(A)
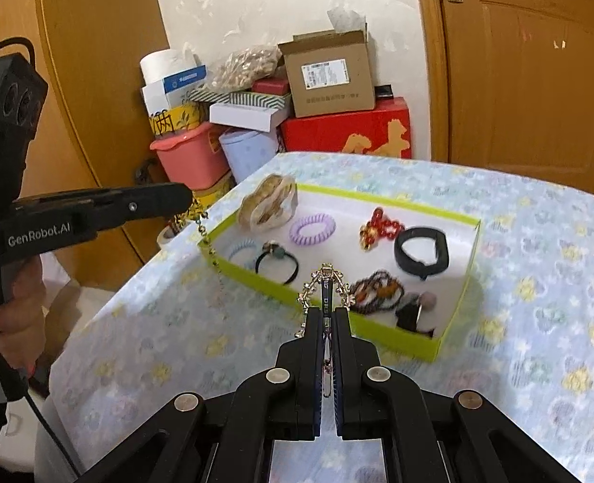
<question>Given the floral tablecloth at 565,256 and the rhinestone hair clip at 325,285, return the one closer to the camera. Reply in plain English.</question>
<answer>The rhinestone hair clip is nearer the lens.</answer>
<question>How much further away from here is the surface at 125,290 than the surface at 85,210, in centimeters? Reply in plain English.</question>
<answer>Close to 24.9 centimeters.</answer>
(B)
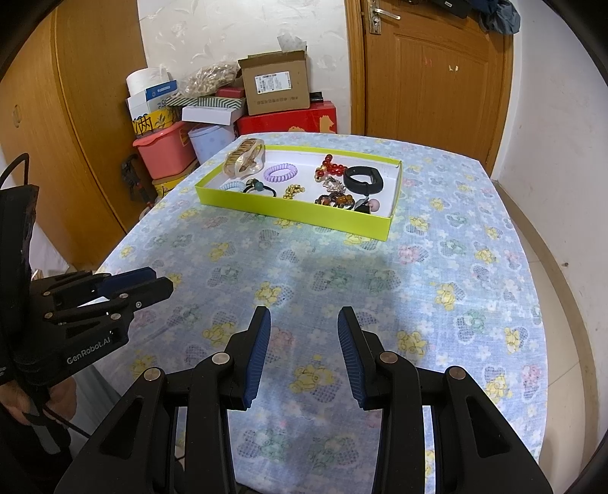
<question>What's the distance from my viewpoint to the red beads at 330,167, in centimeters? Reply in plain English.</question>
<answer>It's 35.0 centimeters away.</answer>
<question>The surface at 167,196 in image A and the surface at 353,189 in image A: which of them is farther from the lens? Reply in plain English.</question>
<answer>Looks like the surface at 353,189 in image A.</answer>
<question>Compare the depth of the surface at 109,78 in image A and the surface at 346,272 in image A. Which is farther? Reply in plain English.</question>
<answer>I'd go with the surface at 109,78 in image A.</answer>
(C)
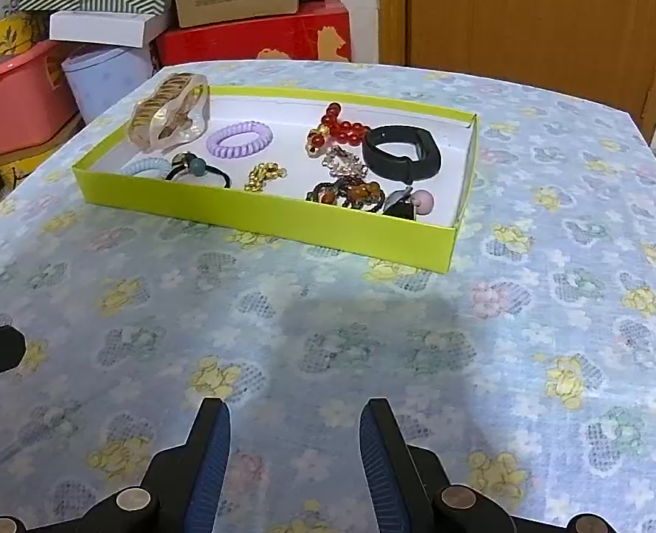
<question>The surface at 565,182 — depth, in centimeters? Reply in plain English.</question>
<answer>Close to 32.1 centimeters.</answer>
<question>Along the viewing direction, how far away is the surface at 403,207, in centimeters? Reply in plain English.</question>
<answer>I'd estimate 26.9 centimeters.</answer>
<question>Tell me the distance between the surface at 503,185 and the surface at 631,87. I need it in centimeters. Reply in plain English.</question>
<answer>Close to 118.0 centimeters.</answer>
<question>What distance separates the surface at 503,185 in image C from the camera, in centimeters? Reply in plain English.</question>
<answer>Somewhere near 31.6 centimeters.</answer>
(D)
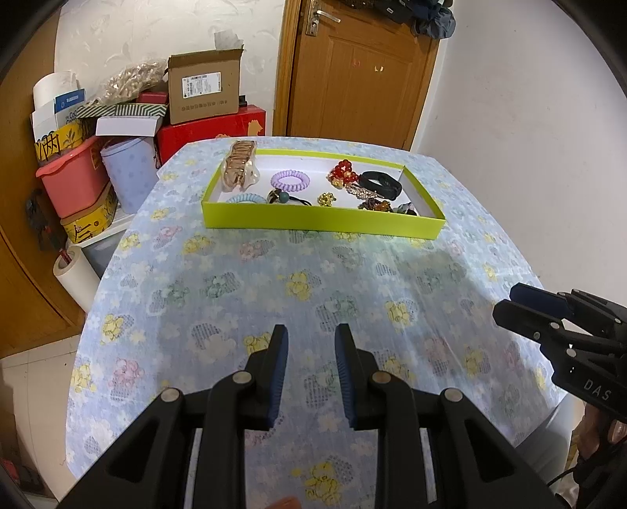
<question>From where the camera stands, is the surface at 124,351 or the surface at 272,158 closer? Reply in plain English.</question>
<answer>It looks like the surface at 124,351 is nearer.</answer>
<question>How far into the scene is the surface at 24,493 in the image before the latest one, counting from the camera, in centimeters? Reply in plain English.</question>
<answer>About 15.8 centimeters.</answer>
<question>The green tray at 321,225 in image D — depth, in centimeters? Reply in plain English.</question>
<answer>Estimated at 25.2 centimeters.</answer>
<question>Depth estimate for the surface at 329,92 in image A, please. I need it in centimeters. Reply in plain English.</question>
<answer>Approximately 79.5 centimeters.</answer>
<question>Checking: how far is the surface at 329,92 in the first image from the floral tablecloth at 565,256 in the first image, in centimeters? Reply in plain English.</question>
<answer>They're about 76.2 centimeters apart.</answer>
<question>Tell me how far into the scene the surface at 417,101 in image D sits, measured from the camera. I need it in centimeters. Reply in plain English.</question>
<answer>About 107.9 centimeters.</answer>
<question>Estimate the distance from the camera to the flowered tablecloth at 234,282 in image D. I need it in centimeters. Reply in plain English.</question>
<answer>Roughly 20.2 centimeters from the viewpoint.</answer>
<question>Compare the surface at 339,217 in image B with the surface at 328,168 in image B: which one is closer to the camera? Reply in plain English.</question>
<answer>The surface at 339,217 in image B is closest.</answer>
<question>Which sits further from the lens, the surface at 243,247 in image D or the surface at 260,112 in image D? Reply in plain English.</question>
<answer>Looks like the surface at 260,112 in image D.</answer>
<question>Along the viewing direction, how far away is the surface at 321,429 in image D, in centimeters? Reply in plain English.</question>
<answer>I'd say 13.1 centimeters.</answer>
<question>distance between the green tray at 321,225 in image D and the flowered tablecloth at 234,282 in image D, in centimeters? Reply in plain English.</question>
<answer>Around 10.8 centimeters.</answer>
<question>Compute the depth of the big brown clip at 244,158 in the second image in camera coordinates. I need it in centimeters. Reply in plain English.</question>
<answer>Roughly 35.0 centimeters from the viewpoint.</answer>
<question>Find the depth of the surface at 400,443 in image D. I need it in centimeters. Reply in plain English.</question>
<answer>Estimated at 4.8 centimeters.</answer>
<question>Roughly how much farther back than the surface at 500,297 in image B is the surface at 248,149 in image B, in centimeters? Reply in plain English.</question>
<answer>The surface at 248,149 in image B is farther by 17.5 centimeters.</answer>
